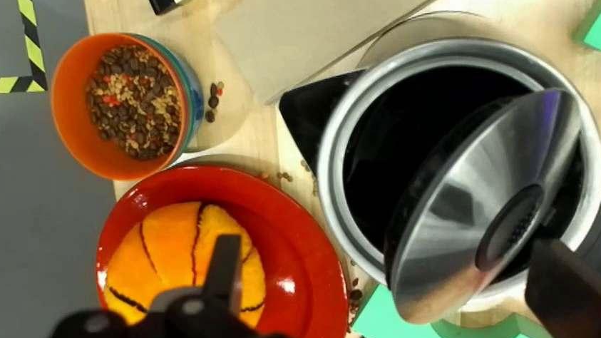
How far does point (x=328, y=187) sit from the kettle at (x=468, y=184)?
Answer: 82 millimetres
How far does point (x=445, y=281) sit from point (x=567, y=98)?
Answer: 76 millimetres
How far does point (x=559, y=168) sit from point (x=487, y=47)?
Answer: 55 millimetres
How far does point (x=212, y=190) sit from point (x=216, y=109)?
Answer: 73 millimetres
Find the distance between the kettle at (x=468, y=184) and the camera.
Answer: 167 millimetres
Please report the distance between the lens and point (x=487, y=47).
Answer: 211 millimetres
